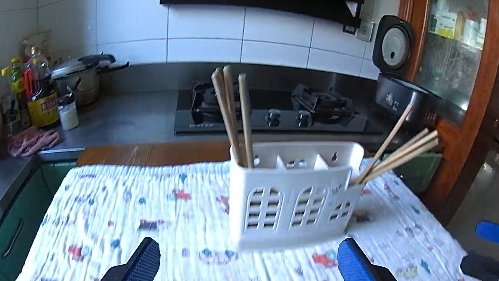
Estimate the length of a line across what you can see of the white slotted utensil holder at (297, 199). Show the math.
True size ~ 15.4 cm
Edges: (296, 142), (296, 247)
Apparent size = 247 - 142 = 105 px
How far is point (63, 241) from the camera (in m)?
0.313
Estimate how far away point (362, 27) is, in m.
1.034
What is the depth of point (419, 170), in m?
0.885
